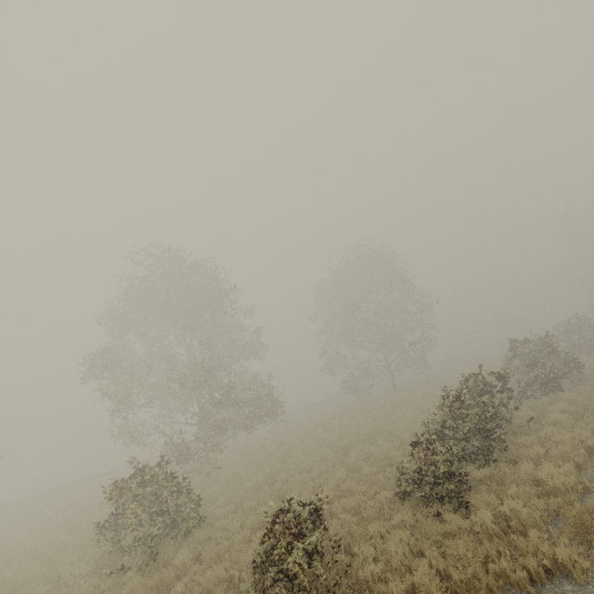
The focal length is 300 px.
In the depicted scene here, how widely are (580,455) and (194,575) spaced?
12.5 meters

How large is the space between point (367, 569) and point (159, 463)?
27.8ft

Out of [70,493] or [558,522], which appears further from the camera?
[70,493]

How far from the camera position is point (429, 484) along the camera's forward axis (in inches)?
342

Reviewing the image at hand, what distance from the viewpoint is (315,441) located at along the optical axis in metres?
22.1

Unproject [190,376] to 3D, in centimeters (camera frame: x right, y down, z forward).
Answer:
(-782, 584, 2186)

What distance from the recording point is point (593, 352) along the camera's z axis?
25219 millimetres

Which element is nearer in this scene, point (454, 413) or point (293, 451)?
point (454, 413)

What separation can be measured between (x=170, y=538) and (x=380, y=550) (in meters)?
8.99

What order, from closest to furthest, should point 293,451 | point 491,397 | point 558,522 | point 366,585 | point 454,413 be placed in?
point 366,585
point 558,522
point 454,413
point 491,397
point 293,451

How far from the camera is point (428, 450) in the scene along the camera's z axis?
27.6ft

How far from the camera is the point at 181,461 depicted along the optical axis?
18672 mm

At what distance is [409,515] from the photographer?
26.6 ft

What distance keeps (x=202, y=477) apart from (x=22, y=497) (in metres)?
34.2

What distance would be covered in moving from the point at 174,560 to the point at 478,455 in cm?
1079

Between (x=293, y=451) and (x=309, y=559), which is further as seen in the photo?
(x=293, y=451)

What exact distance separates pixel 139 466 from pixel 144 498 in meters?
30.1

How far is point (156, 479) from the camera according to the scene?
1065 centimetres

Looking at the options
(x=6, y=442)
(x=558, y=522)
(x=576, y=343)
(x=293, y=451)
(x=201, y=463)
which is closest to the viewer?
(x=558, y=522)

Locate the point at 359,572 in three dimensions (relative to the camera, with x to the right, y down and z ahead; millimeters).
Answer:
(1381, 6066, 6547)
